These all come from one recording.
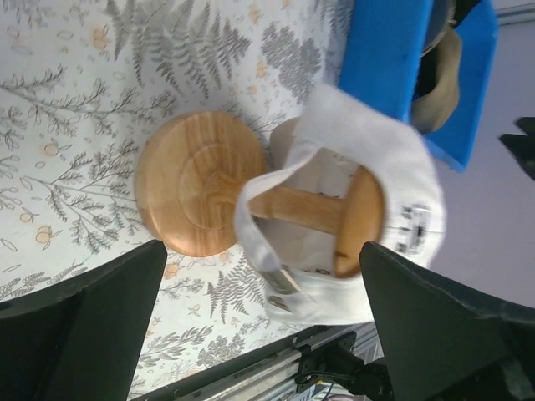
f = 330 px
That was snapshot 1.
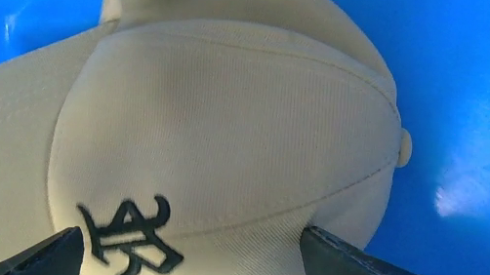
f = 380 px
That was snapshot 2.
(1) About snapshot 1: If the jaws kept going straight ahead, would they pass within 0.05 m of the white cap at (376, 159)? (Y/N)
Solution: N.
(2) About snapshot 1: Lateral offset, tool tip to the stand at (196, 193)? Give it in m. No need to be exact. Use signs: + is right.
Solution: -0.07
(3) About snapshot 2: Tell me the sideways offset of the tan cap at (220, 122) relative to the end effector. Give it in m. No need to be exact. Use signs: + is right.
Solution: 0.01
